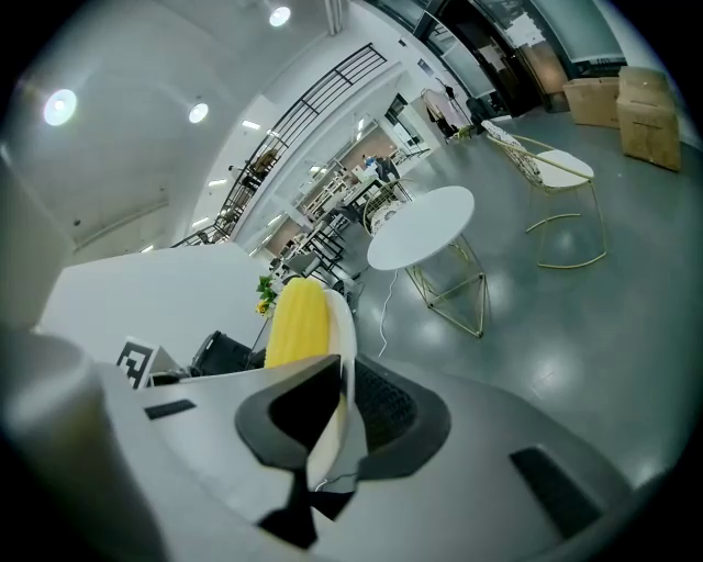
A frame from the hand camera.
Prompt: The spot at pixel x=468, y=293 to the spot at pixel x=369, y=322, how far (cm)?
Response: 84.7 centimeters

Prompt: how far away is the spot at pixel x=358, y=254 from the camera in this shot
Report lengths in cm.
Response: 275.8 centimeters

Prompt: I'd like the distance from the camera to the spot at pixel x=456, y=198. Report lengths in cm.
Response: 53.4 centimeters

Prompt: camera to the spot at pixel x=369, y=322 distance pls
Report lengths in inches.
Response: 57.7 inches

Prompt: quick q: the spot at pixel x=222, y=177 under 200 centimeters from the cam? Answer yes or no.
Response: No

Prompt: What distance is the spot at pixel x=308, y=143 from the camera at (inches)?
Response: 151.8 inches

